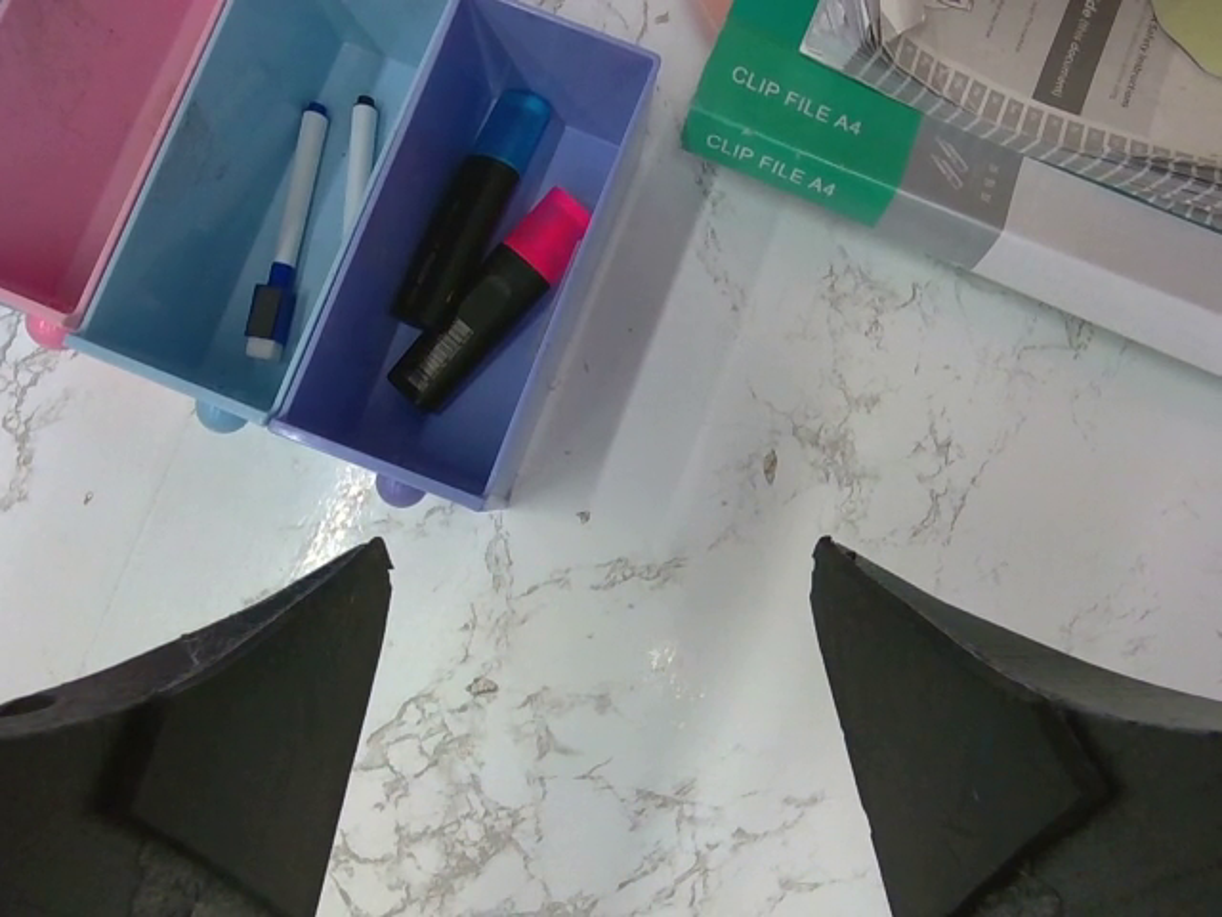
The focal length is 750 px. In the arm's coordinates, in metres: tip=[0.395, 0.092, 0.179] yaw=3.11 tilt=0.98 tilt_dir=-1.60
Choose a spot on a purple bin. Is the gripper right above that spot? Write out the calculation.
Purple bin: pixel (573, 287)
Spot straight below the gripper: (603, 556)
Offset right in the image ≈ -0.009 m
Offset up in the image ≈ 0.095 m
Image right, in the arm's axes = (cos(yaw), sin(yaw)) = (cos(3.11), sin(3.11)) = (-1.000, 0.032)
Image up, in the arm's axes = (-sin(yaw), cos(yaw)) = (-0.032, -1.000)
Move = offset right × image right + offset up × image up = -0.009 × (-1.000, 0.032) + 0.095 × (-0.032, -1.000) = (0.006, -0.095) m
Goal = tip + move = (0.395, 0.092) + (0.006, -0.095) = (0.401, -0.003) m
Distance to move = √(0.006² + (-0.095)²) = 0.095 m
Lined up (within 0.02 m)? 0.095 ≥ 0.02, so no
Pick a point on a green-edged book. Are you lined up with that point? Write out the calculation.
Green-edged book: pixel (898, 134)
Spot straight below the gripper: (603, 556)
Offset right in the image ≈ 0.112 m
Offset up in the image ≈ 0.158 m
Image right, in the arm's axes = (cos(yaw), sin(yaw)) = (cos(3.11), sin(3.11)) = (-1.000, 0.032)
Image up, in the arm's axes = (-sin(yaw), cos(yaw)) = (-0.032, -1.000)
Move = offset right × image right + offset up × image up = 0.112 × (-1.000, 0.032) + 0.158 × (-0.032, -1.000) = (-0.117, -0.154) m
Goal = tip + move = (0.395, 0.092) + (-0.117, -0.154) = (0.278, -0.062) m
Distance to move = √((-0.117)² + (-0.154)²) = 0.193 m
Lined up (within 0.02 m)? 0.193 ≥ 0.02, so no
